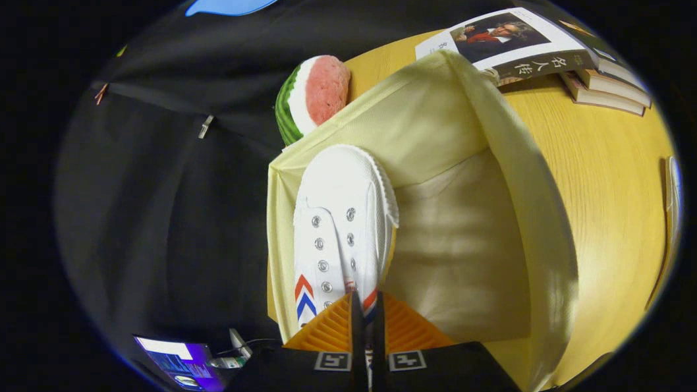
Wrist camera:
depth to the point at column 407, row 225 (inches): 10.8
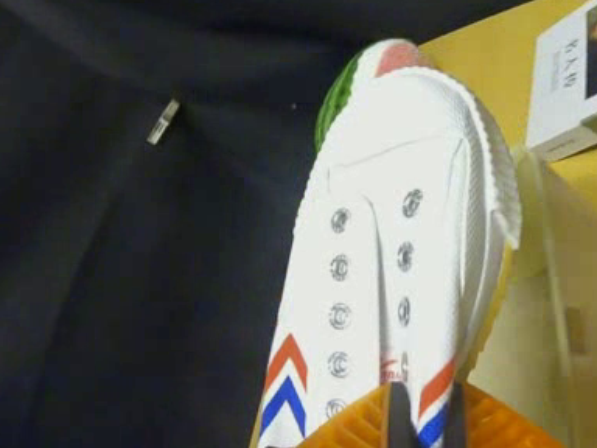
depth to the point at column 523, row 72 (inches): 22.8
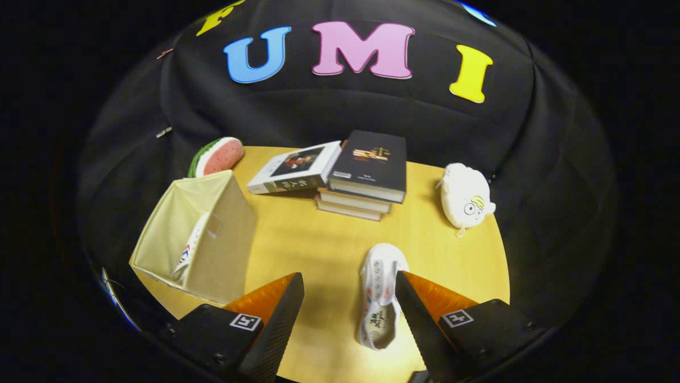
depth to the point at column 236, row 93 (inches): 25.5
